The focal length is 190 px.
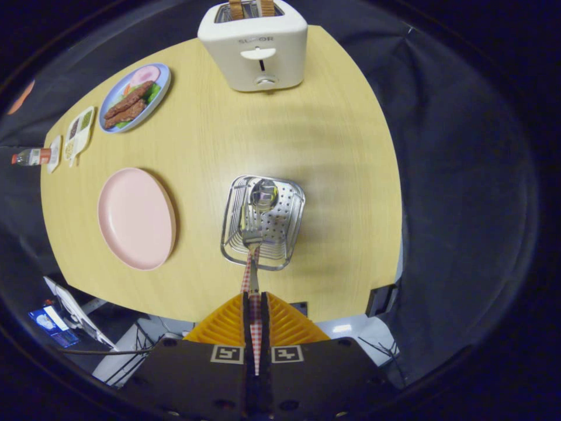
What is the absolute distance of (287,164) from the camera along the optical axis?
0.278 meters

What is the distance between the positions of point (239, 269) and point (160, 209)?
18.3cm

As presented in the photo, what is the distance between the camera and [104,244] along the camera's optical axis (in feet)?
0.955

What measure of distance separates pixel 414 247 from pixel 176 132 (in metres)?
1.066

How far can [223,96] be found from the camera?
26.3 centimetres

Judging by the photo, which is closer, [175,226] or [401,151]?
[175,226]

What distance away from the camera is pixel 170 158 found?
10.83 inches

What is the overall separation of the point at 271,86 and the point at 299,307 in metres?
0.430

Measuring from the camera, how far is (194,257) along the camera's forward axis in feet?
0.962

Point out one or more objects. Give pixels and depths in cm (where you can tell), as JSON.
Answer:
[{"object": "shiny spoon bowl", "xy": [263, 194]}, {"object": "bottle", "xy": [31, 156]}, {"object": "small divided dish", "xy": [78, 131]}, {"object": "white toaster", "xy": [256, 50]}, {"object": "pink plate", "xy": [137, 217], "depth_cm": 28.1}, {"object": "wire cutlery holder", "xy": [291, 225]}]

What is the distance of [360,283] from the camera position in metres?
0.295

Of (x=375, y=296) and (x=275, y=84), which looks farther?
(x=375, y=296)

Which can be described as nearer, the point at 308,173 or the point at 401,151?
the point at 308,173

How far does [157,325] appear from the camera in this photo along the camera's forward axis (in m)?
1.130

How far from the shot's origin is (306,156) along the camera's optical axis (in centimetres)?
27.7

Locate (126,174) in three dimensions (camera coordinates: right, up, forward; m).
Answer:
(-0.281, 0.081, 0.255)

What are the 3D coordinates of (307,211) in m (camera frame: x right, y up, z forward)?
(0.041, -0.002, 0.284)

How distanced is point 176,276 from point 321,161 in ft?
1.133
